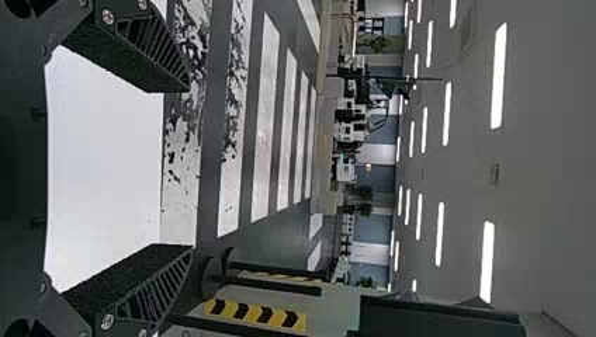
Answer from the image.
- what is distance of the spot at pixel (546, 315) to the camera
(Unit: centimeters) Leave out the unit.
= 249.1
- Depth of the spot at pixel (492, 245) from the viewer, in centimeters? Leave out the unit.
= 358.3
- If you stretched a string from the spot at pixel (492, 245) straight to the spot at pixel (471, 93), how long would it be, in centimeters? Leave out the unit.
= 239.9
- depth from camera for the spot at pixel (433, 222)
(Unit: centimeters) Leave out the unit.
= 667.5
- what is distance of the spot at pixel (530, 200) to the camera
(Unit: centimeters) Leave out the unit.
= 285.6
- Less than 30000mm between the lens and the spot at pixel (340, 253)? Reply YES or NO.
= YES
